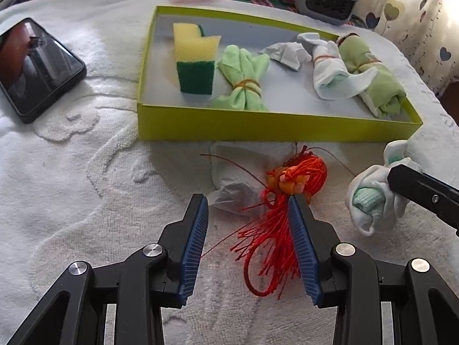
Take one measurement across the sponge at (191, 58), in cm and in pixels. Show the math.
True size ≈ 3.0 cm
Endpoints: (174, 56), (215, 61)
Size in the image = √((215 − 174)² + (61 − 56)²) = 41 px
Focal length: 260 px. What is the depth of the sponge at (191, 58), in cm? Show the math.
Depth = focal length × true size / size in the image = 260 × 3.0 / 41 = 19.0 cm
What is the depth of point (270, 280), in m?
0.14
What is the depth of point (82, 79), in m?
0.19
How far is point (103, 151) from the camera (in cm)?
15.9
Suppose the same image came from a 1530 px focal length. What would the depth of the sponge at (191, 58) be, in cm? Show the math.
Depth = focal length × true size / size in the image = 1530 × 3.0 / 41 = 112.0 cm
